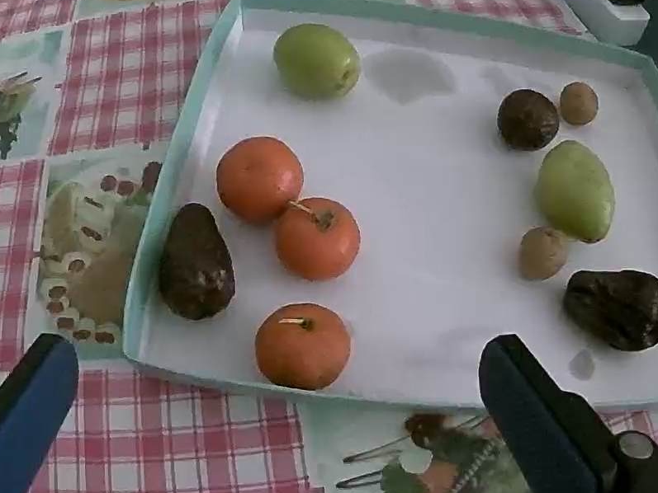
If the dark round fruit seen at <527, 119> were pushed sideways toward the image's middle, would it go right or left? Left.
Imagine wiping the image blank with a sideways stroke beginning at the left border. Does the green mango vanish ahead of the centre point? No.
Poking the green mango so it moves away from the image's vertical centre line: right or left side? Left.
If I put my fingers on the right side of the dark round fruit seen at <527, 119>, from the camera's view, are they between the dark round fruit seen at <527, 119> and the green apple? No.
